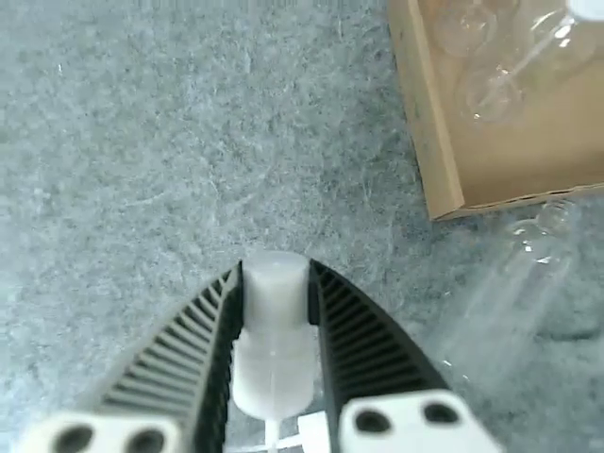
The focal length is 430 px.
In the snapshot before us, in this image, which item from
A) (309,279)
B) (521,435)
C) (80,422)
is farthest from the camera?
(521,435)

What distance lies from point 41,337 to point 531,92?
0.33 metres

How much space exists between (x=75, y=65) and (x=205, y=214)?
12.7 cm

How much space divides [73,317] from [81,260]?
3.5cm

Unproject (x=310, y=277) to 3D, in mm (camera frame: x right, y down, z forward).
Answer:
(3, 14, 126)

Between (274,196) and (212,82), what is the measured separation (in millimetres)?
80

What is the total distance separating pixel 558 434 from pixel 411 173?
0.17 metres

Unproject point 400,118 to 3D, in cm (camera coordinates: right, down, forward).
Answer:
(5.9, -6.6, 25.2)

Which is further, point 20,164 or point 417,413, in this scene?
point 20,164

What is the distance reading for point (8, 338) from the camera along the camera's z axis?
260 millimetres

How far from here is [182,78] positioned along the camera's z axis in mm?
263

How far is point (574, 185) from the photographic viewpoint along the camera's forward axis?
0.24 m

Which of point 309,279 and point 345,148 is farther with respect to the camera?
point 345,148

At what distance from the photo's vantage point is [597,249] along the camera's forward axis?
0.24 meters

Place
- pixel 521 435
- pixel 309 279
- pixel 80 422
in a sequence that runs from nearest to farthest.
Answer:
pixel 80 422 < pixel 309 279 < pixel 521 435

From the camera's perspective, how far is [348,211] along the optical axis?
0.25 m

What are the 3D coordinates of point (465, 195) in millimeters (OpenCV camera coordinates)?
(95, -20, 246)

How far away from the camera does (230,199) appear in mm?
255

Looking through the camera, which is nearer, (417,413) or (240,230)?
(417,413)

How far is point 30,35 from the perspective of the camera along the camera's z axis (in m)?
0.27

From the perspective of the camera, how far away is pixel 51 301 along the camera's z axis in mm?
260

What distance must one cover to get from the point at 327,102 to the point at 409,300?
126 millimetres

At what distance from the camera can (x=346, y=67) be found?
0.839ft
